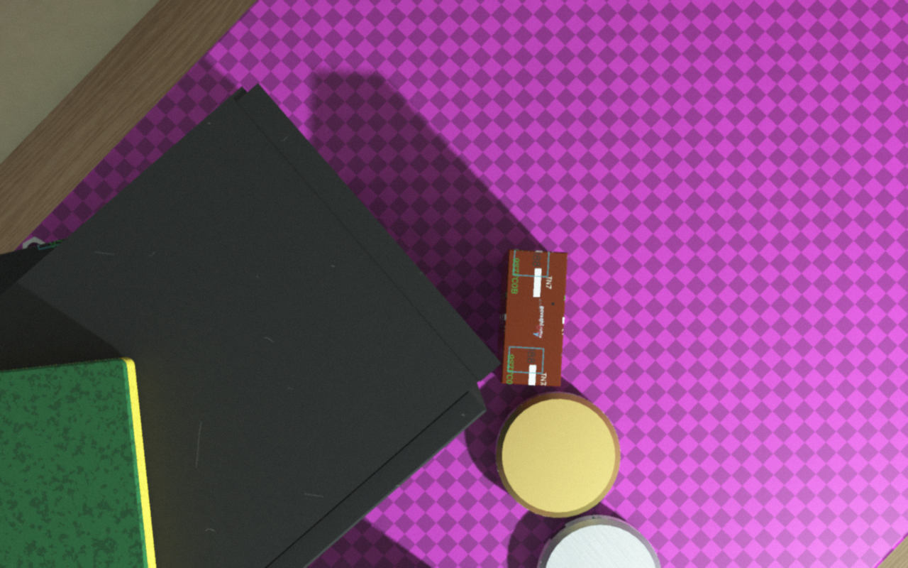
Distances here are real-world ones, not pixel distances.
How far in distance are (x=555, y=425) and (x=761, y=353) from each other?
157mm

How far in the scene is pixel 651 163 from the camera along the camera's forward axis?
4.931ft

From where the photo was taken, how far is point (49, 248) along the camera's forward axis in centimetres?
133.6

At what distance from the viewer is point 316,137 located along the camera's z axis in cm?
150.3

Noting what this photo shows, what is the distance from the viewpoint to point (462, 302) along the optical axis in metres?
1.501

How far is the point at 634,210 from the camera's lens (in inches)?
59.15

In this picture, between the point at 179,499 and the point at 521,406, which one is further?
the point at 521,406

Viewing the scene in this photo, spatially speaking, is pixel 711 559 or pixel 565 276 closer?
pixel 565 276

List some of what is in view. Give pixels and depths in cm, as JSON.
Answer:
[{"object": "box", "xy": [531, 317], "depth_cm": 134.0}]

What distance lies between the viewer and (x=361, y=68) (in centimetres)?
150.4

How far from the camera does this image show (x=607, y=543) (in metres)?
1.464

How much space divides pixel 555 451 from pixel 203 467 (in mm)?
593

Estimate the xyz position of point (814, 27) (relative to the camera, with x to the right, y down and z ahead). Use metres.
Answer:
(0.252, -0.179, 1.504)

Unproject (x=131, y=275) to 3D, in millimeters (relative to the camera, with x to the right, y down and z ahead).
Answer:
(-135, -4, 901)

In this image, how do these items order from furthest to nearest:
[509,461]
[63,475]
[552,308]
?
[509,461]
[552,308]
[63,475]

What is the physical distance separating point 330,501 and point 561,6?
681 mm

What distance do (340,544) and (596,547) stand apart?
0.590 feet

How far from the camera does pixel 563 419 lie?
146.5 cm
